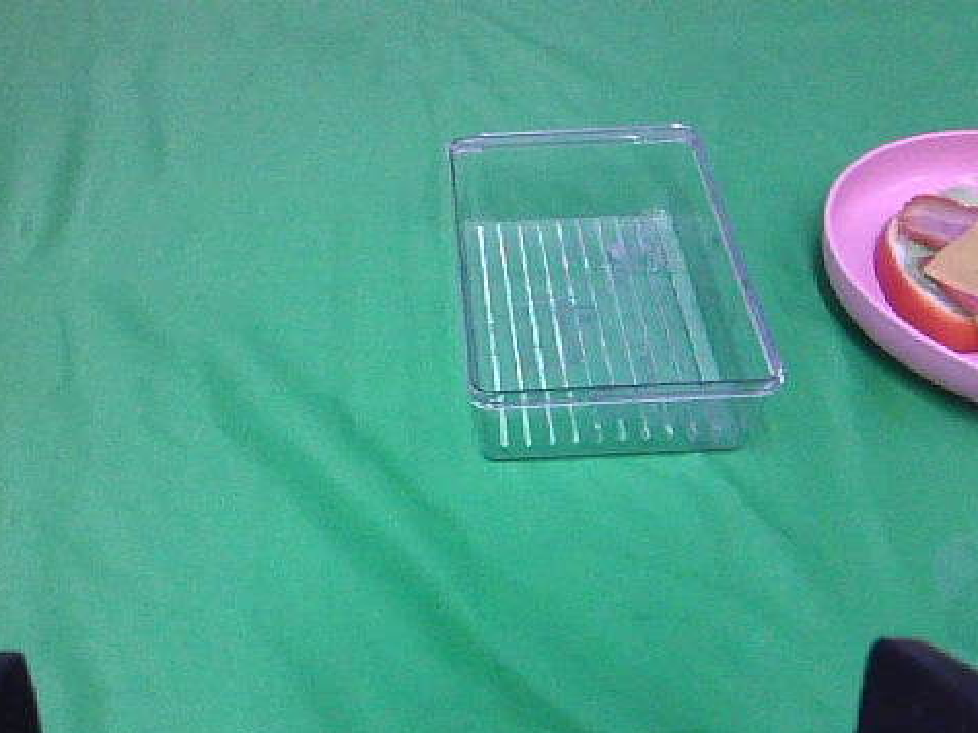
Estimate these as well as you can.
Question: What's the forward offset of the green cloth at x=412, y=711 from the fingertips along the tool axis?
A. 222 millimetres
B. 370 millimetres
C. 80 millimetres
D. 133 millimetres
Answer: A

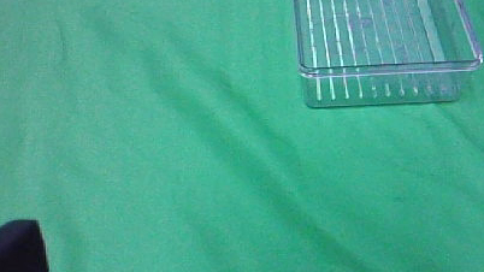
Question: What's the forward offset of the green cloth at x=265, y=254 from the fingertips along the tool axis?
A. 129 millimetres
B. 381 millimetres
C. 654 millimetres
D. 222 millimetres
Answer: D

